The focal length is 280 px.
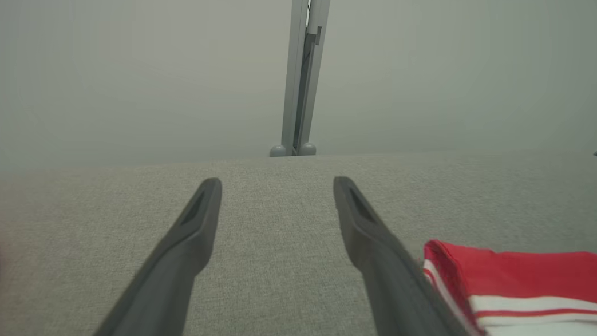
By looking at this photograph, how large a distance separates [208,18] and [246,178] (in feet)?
1.17

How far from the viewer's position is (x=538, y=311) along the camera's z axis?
0.642 feet

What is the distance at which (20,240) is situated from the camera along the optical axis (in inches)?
8.29

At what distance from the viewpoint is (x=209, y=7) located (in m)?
0.49

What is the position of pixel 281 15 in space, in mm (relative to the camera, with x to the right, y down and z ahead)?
(-32, -291, 529)

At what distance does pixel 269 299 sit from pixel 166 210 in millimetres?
134

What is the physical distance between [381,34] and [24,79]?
2.329ft

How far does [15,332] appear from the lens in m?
0.15

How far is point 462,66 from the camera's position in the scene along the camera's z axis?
2.191 ft

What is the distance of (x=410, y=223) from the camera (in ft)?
0.89

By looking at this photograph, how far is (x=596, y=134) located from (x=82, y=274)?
4.183 feet

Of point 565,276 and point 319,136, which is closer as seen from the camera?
point 565,276

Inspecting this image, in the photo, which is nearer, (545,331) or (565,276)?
(545,331)

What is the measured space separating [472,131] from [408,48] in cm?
32.0

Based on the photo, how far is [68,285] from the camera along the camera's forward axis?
18.2 cm

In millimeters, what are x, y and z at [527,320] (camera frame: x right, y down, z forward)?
(153, 102, 190)

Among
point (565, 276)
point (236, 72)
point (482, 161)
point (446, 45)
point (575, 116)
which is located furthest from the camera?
point (575, 116)

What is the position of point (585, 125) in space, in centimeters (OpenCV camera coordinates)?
(84.5, -12.6, 83.7)

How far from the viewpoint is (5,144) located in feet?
1.75

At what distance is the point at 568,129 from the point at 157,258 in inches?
44.57

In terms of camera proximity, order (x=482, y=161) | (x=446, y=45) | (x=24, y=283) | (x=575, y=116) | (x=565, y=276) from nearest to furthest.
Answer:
1. (x=24, y=283)
2. (x=565, y=276)
3. (x=482, y=161)
4. (x=446, y=45)
5. (x=575, y=116)

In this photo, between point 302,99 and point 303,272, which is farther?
point 302,99

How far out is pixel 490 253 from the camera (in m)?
0.22
